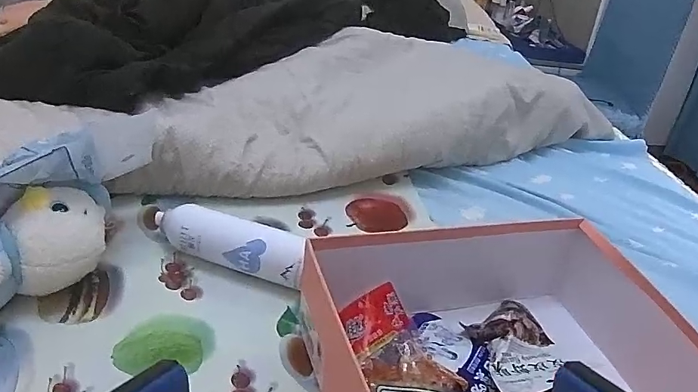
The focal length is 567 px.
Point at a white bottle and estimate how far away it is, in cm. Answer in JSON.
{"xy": [231, 248], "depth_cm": 61.8}
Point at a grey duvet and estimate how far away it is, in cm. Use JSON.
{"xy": [261, 131], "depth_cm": 79.4}
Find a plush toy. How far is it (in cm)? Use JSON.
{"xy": [19, 256], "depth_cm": 49.6}
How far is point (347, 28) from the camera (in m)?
1.04
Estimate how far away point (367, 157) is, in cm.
79.1
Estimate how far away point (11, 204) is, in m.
0.52
